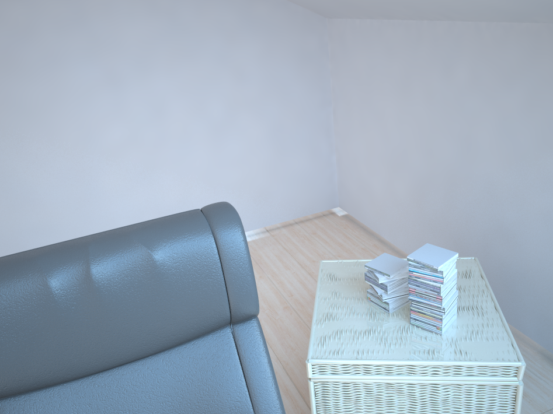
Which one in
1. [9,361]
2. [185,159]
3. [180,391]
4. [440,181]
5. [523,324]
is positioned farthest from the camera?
[185,159]

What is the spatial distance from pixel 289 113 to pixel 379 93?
77 cm

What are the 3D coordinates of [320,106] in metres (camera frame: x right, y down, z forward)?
(0.33, -0.75, 3.88)

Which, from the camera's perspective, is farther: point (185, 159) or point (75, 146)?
point (185, 159)

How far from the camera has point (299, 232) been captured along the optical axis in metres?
3.97

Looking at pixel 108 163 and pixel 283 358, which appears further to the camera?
pixel 108 163

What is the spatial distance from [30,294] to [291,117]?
9.50 feet

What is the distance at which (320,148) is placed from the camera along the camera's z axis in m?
4.00

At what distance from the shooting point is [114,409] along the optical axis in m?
1.21

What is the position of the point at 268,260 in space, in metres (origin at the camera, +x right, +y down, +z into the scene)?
(-0.05, 0.38, 3.62)

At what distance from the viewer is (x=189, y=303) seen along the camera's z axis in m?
1.25

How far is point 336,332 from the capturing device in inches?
78.8

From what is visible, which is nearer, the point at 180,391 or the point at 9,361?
the point at 9,361

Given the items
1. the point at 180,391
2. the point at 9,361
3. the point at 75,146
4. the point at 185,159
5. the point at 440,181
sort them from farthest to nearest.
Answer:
1. the point at 185,159
2. the point at 75,146
3. the point at 440,181
4. the point at 180,391
5. the point at 9,361

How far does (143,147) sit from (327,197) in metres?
1.51

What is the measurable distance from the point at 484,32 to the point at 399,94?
0.76 m

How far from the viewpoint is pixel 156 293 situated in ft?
4.00

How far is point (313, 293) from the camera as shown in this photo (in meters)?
3.19

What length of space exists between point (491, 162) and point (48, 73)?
101 inches

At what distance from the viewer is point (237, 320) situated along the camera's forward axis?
4.28ft

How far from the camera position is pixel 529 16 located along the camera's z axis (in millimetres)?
2030

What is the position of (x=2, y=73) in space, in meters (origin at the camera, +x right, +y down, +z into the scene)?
(-1.61, -0.79, 3.03)

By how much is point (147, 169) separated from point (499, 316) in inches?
95.7
